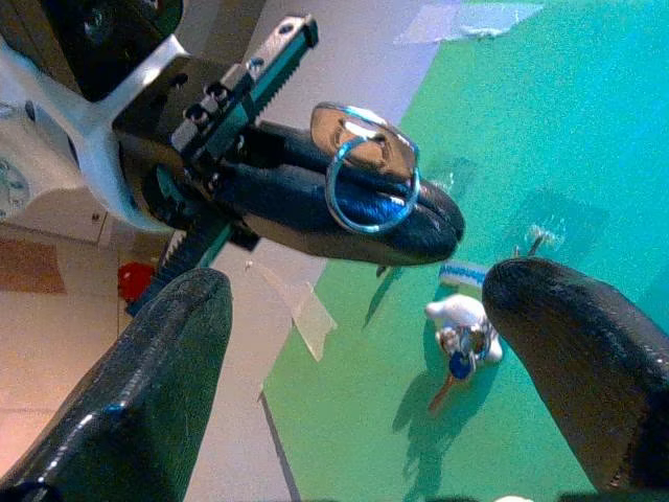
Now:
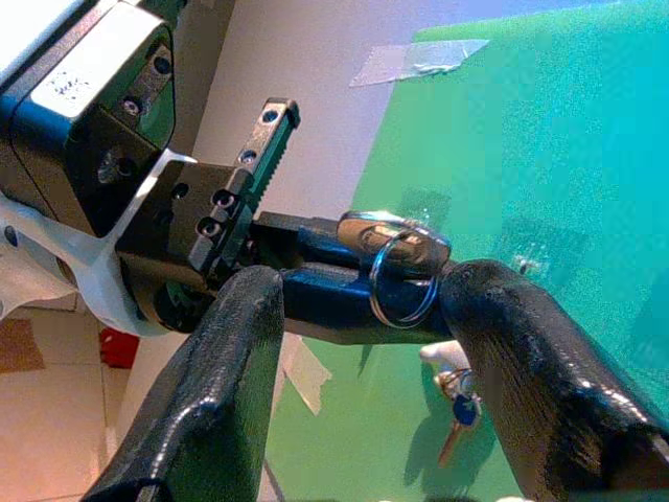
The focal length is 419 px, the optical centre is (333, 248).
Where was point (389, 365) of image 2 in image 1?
[394, 320]
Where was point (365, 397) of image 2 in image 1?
[367, 348]
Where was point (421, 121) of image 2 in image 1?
[461, 85]
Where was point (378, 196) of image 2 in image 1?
hidden
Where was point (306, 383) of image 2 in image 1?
[312, 331]
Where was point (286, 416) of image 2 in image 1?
[289, 359]
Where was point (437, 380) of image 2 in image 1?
[438, 335]
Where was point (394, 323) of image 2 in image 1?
moved
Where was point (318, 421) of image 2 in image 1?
[319, 368]
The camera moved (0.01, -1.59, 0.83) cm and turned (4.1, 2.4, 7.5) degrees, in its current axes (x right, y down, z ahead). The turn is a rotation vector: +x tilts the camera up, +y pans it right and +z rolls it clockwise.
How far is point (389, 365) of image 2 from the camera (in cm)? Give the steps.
Match in image 1: (394, 320)
Lens distortion: small
Without the rotation = (394, 320) rotated by (-4.1, -2.4, -7.5) degrees = (388, 343)
Parallax in y = 343 - 365 = -22 px
Pixels from centre = 343 - 248 = 95 px
Depth = (focal length · move down - pixels from centre · move ahead) / parallax = (419 · (-1.59) - 95 · 0.83) / (-22) = (-666.21 - 78.85) / (-22) = -745.06 / (-22) = 33.9 cm
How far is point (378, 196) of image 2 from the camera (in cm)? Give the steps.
Match in image 1: hidden, so can't triangulate
Estimated depth ≈ 38.7 cm
